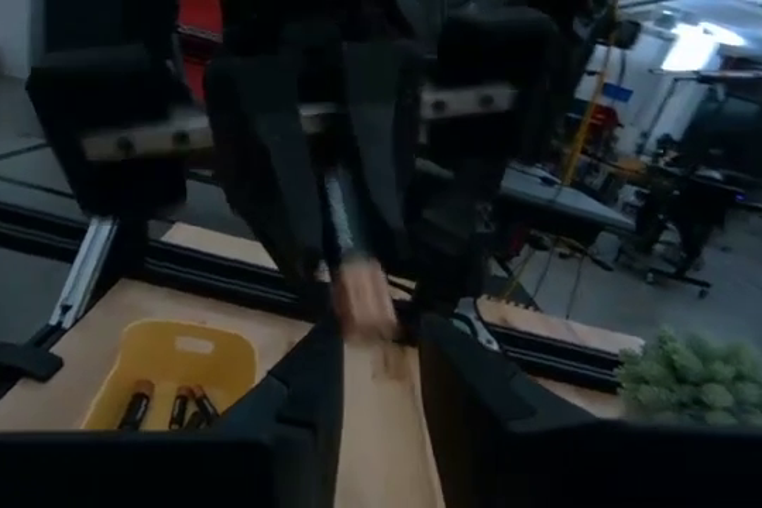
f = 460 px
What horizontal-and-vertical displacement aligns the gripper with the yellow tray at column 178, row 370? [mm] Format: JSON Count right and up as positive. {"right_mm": -133, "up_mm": -163}
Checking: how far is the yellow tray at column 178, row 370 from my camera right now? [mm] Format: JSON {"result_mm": 373}
